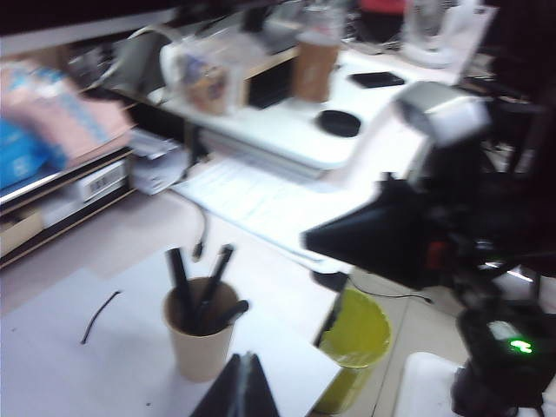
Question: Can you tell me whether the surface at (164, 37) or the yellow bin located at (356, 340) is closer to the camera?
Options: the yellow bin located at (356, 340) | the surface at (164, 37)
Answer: the surface at (164, 37)

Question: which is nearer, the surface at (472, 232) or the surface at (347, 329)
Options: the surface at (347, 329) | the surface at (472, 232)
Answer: the surface at (472, 232)

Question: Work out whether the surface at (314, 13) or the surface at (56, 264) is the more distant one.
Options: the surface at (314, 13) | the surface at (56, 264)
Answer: the surface at (314, 13)

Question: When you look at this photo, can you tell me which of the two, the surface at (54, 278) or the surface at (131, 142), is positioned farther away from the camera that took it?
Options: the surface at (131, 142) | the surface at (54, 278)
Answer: the surface at (131, 142)

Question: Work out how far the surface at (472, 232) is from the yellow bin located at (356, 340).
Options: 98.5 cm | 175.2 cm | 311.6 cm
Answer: 98.5 cm

